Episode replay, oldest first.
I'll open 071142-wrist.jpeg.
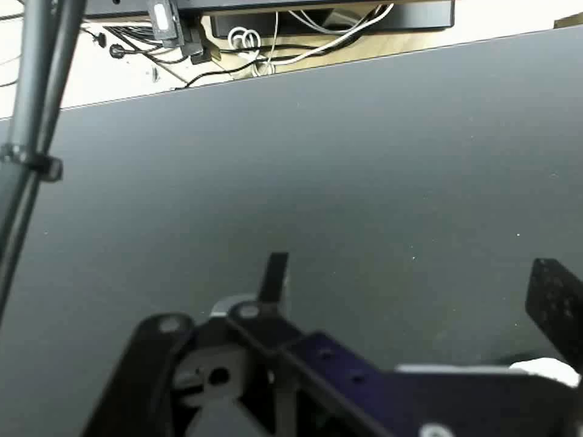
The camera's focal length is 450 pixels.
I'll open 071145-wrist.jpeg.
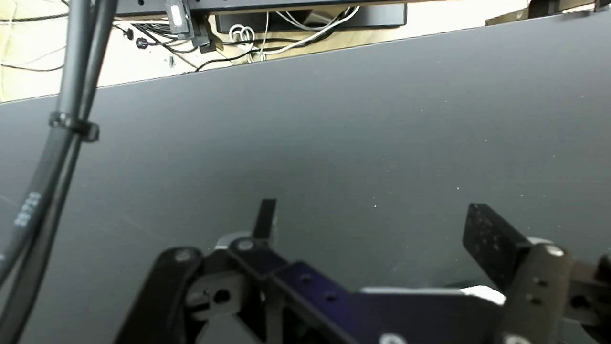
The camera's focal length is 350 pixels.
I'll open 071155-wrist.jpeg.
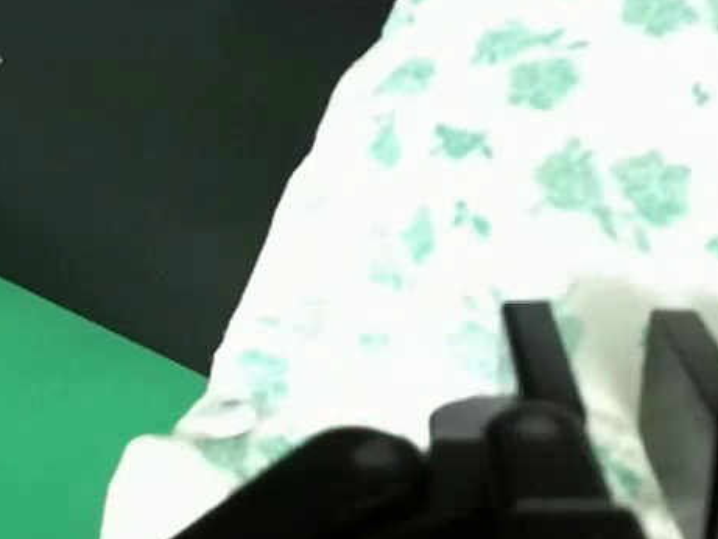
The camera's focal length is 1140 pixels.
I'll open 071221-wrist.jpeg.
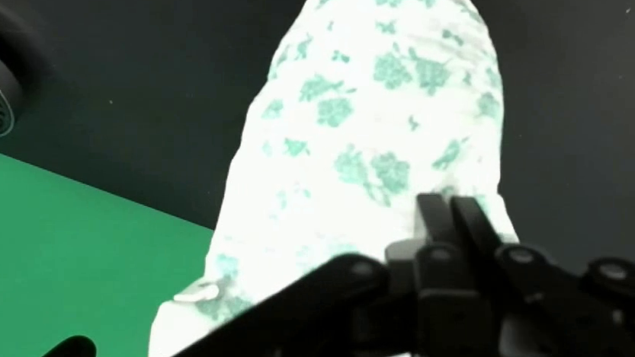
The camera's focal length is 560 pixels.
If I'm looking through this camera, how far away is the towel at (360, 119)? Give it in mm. approximately 178 mm
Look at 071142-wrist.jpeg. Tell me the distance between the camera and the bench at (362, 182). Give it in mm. approximately 467 mm
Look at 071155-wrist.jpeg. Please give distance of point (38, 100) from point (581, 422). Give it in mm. approximately 321 mm
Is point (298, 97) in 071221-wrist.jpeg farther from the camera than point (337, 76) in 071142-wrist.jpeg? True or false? false
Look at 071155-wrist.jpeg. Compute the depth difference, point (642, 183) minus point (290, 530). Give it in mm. approximately 75 mm
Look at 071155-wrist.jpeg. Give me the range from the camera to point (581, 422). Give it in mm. approximately 131 mm
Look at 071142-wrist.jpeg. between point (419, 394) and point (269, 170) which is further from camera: point (269, 170)
